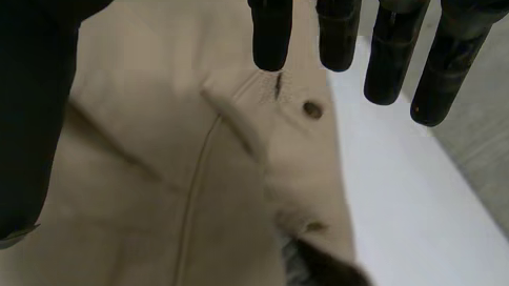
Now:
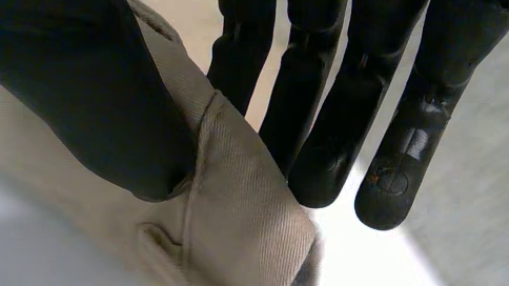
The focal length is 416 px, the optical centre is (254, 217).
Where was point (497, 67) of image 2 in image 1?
out of view
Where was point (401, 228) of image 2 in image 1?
out of view
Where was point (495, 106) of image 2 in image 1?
out of view
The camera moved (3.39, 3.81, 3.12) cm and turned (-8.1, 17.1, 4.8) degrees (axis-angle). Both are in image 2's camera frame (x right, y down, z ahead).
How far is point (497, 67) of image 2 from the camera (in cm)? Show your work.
Same point in image 1: out of view, so can't triangulate
Depth ~ 52.1 cm
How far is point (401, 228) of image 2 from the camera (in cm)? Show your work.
Same point in image 1: out of view, so can't triangulate
Depth ~ 60.2 cm
